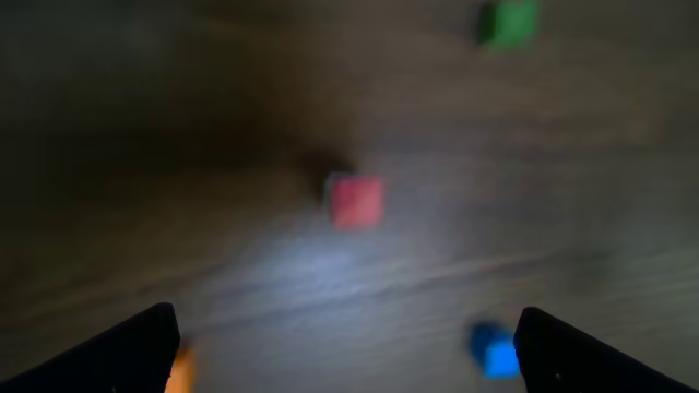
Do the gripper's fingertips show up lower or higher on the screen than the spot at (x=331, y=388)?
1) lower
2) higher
2)
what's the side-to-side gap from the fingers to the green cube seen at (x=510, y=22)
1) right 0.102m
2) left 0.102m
1)
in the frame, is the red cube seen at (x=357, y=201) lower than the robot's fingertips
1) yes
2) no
2)
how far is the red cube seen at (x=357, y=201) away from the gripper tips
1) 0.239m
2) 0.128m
2)
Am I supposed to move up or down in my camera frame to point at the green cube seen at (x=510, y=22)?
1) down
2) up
2)
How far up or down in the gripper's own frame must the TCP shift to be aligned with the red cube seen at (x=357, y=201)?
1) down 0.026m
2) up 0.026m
1)
